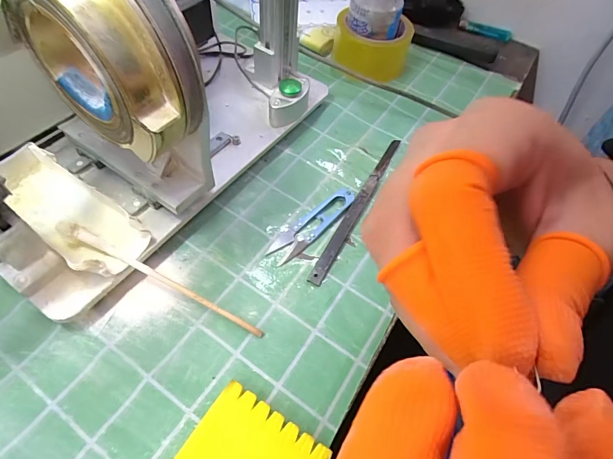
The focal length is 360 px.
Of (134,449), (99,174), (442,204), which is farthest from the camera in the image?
(99,174)

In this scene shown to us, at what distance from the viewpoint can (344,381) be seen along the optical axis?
0.862 ft

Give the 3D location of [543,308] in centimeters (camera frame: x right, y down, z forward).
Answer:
(6.0, 2.0, 9.2)

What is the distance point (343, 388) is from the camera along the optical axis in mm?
260

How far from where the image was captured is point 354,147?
393 mm

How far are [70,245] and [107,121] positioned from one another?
109 mm

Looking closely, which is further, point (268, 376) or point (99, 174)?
point (99, 174)

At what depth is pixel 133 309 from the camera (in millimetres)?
280

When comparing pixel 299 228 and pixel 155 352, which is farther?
pixel 299 228

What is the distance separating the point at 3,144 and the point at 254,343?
272 millimetres

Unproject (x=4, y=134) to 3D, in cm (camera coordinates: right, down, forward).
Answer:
(-25.5, -8.0, 30.6)

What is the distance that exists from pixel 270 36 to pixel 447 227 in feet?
1.141

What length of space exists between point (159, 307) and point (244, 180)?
143mm

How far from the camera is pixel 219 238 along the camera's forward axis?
32.1 centimetres

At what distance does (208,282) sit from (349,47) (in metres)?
0.327

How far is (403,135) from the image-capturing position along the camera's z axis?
1.356 feet

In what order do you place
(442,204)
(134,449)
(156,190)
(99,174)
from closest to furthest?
1. (442,204)
2. (134,449)
3. (156,190)
4. (99,174)

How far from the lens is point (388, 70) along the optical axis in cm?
45.8

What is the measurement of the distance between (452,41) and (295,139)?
11.79 inches

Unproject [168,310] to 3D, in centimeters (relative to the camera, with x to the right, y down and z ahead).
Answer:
(-10.7, 6.3, 28.1)

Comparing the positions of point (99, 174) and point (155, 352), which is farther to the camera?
point (99, 174)

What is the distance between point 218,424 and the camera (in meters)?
0.229

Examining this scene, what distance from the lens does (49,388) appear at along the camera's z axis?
0.804ft
